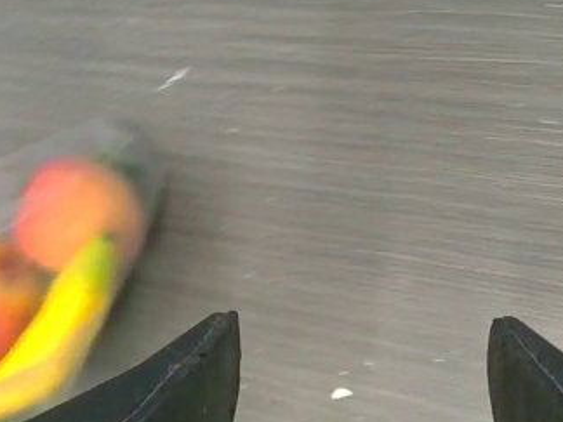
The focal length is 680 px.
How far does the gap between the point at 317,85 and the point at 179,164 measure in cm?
11.3

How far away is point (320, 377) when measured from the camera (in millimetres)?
424

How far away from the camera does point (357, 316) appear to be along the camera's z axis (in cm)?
41.3

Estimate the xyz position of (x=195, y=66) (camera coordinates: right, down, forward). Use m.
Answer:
(-0.056, -0.097, 0.477)

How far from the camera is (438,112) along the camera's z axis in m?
0.392

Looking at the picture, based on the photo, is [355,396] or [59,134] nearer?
[355,396]

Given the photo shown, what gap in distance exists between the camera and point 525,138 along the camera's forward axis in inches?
14.46

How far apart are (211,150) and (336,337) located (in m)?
0.151

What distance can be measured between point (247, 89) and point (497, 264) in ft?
0.650

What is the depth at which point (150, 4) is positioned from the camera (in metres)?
0.497

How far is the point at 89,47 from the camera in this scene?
1.715 ft

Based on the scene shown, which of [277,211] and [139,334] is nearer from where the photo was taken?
[277,211]

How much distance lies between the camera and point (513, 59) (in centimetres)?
37.2

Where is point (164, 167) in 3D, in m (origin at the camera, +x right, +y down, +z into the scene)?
(-0.079, -0.029, 0.487)

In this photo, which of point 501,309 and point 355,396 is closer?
point 501,309

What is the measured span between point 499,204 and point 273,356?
0.174 meters

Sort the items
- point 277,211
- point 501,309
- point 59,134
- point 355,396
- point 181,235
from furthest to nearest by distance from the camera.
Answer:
point 59,134 > point 181,235 > point 277,211 > point 355,396 > point 501,309

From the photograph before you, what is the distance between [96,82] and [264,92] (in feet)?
0.464

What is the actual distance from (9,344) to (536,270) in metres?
0.298

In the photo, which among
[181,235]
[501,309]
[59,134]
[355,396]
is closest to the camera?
[501,309]

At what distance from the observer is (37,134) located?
21.50 inches

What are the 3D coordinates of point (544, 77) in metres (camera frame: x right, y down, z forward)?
(0.144, -0.074, 0.363)

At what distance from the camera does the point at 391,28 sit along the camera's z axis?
0.408 metres
